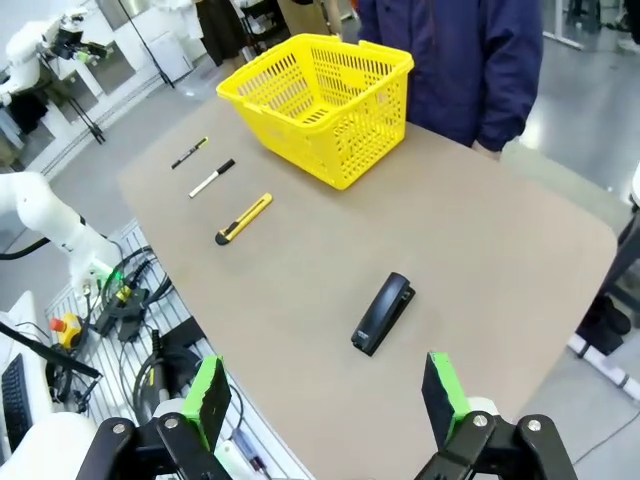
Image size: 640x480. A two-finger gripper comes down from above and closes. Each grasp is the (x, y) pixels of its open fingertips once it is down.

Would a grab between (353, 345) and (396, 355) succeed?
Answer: No

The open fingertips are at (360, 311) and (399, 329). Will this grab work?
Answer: Yes

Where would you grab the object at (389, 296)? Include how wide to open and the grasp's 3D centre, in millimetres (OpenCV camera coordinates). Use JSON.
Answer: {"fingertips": [[360, 306], [408, 320]], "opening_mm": 73, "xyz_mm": [90, 92, 504]}

